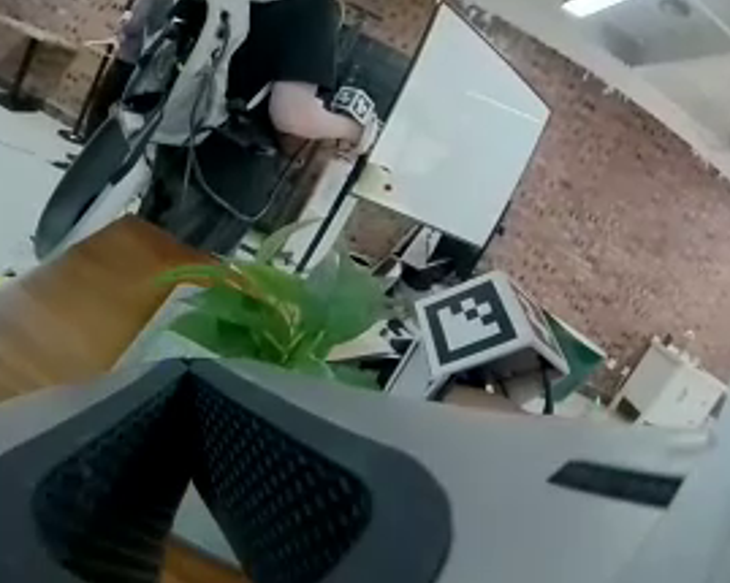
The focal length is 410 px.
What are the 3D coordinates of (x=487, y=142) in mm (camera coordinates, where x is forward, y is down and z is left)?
(1997, -674, -618)

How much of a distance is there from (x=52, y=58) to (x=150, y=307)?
3.651 m

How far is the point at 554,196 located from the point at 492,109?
1.971 m

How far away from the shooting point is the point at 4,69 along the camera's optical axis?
91.78 inches

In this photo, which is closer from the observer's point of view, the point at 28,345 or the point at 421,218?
the point at 28,345

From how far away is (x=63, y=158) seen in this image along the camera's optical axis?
85.26 inches

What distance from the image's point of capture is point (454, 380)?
11.65 inches

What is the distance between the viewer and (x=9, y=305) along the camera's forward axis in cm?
30.9

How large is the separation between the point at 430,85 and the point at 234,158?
42.74 inches

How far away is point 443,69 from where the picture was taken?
1.617 meters

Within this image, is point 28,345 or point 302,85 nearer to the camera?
point 28,345

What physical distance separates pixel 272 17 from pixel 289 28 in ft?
0.149

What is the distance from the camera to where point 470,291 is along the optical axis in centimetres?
31.3

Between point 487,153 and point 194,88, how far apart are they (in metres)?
1.642

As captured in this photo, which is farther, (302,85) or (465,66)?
(465,66)

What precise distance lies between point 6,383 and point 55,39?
348.9 centimetres

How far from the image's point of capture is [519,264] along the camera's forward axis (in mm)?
3763

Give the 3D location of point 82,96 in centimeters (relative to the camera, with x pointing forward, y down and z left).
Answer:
(263.8, -159.9, 234.3)

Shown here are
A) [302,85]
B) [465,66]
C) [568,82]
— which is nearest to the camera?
[302,85]

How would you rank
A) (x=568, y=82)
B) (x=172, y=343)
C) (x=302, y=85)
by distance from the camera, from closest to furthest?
1. (x=172, y=343)
2. (x=302, y=85)
3. (x=568, y=82)

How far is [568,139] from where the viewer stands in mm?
3483

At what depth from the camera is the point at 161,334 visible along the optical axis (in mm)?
439

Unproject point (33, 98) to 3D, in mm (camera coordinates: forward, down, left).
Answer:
(2495, -1577, 2828)
